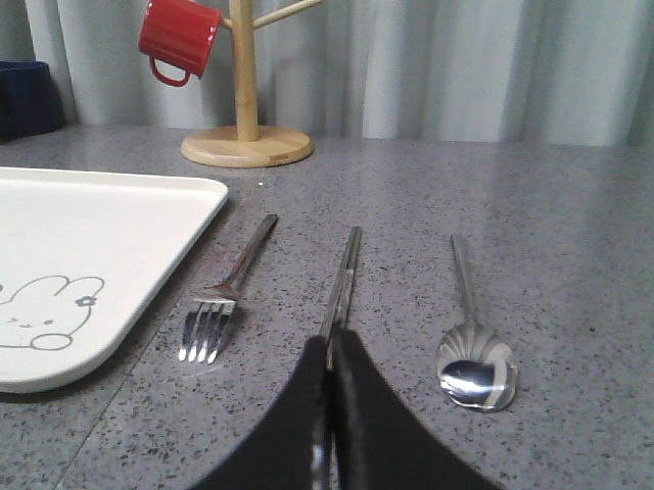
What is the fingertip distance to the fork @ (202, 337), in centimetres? 16 centimetres away.
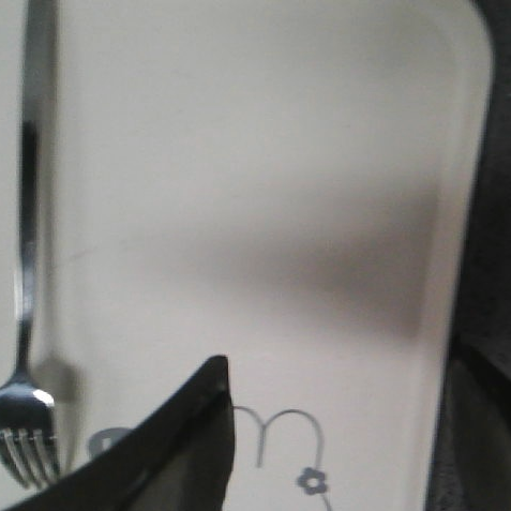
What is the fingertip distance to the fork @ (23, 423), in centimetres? 14 centimetres away.
